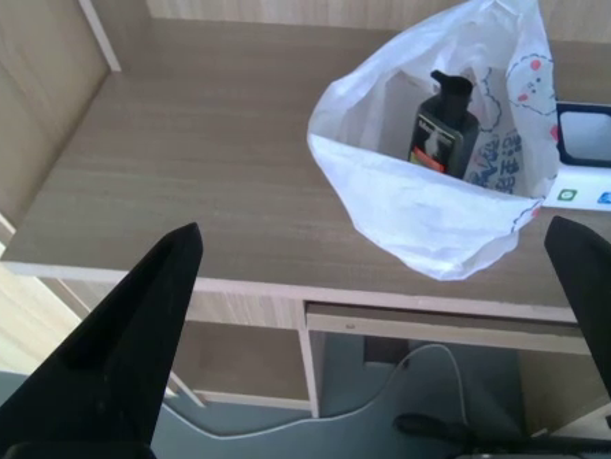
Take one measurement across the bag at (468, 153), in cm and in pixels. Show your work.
Physical span ≈ 25.3 cm
Edges: (399, 34), (517, 236)
Span in pixels = √((517 − 399)² + (236 − 34)²) = 234 px
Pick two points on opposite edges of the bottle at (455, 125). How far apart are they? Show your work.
Physical span ≈ 6.3 cm
Edges: (418, 113), (477, 133)
Span in pixels = √((477 − 418)² + (133 − 113)²) = 62 px
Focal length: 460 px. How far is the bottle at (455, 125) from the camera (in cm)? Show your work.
Depth = focal length × physical span / span in pixels = 460 × 6.3 / 62 = 46.7 cm
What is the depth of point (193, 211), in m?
0.513
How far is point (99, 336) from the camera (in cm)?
8.9
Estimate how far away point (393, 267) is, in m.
0.477
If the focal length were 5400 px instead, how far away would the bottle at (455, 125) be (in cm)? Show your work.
Depth = focal length × physical span / span in pixels = 5400 × 6.3 / 62 = 548.7 cm
